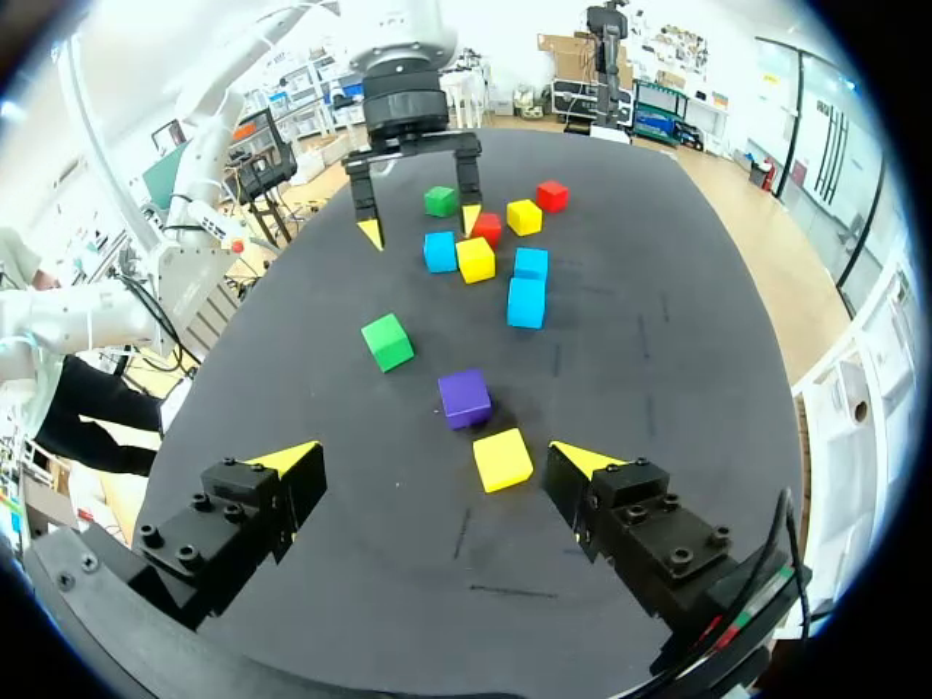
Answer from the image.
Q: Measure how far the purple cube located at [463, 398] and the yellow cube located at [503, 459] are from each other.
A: 4.8 centimeters.
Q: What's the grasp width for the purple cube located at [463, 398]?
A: 3.0 centimeters.
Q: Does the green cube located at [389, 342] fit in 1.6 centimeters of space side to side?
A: No.
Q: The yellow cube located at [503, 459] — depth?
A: 17.1 centimeters.
